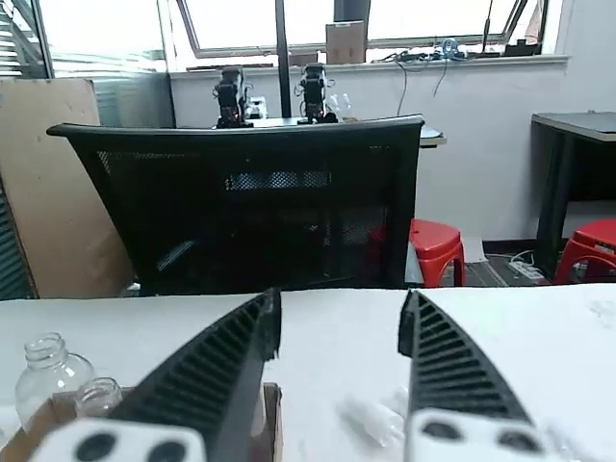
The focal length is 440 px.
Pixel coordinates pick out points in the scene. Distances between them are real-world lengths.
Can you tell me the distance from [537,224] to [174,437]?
2389mm

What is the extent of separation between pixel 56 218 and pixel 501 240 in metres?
1.96

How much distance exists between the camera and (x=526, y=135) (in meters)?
2.00

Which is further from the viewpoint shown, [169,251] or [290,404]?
[169,251]

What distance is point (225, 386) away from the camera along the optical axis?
0.298 ft

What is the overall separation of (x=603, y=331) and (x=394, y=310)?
7.47 inches

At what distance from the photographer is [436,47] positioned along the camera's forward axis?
1.99 meters

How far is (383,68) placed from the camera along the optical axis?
1.93 m

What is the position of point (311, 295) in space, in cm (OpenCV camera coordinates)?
(1.1, 8.2, 50.5)

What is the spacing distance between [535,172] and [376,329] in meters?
1.96

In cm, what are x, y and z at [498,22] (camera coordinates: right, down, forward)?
(87.8, -90.8, 196.7)

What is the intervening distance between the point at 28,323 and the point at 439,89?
1.88 m

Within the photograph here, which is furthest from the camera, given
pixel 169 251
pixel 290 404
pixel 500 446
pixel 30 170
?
pixel 30 170

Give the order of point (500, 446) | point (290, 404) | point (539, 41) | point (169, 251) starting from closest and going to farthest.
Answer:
1. point (500, 446)
2. point (290, 404)
3. point (169, 251)
4. point (539, 41)

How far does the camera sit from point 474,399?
82 millimetres

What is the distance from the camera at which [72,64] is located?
1115 mm

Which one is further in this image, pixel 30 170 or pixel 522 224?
pixel 522 224

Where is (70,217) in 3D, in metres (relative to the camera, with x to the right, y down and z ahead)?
(-0.528, -0.019, 1.002)

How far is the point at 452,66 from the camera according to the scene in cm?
192.4

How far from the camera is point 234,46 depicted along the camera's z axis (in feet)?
6.77

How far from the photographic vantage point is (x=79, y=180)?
1.03 metres

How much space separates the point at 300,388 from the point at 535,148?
2034 millimetres

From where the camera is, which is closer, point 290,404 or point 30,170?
point 290,404
